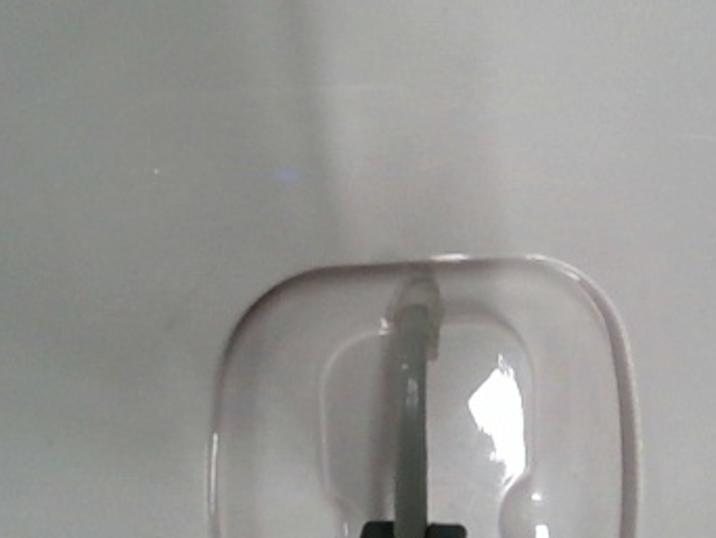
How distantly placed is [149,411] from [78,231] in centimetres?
4.2

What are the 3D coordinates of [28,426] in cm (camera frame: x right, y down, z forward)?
(-7.0, 3.4, 18.3)

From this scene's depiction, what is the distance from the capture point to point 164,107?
17.1 cm

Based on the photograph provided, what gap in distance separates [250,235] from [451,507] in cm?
8.1

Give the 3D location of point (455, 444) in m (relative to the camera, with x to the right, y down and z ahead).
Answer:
(0.023, 0.042, 0.190)

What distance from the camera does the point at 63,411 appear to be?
0.183 meters

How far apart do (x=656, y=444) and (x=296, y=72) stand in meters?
0.119

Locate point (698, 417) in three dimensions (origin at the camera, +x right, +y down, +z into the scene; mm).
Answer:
(82, 36, 185)

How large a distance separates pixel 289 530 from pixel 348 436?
0.027 metres

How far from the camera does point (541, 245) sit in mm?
182

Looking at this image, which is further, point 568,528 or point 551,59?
point 568,528

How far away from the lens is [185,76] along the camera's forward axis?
170 mm

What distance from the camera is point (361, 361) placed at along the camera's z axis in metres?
0.187

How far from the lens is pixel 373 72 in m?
0.170

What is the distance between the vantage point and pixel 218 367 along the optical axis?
18.5 cm

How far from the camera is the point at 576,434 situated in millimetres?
189

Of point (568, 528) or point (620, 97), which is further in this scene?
point (568, 528)

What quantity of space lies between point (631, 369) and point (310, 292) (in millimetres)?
77

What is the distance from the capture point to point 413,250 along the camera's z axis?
0.181 m

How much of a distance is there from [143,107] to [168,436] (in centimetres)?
7.1
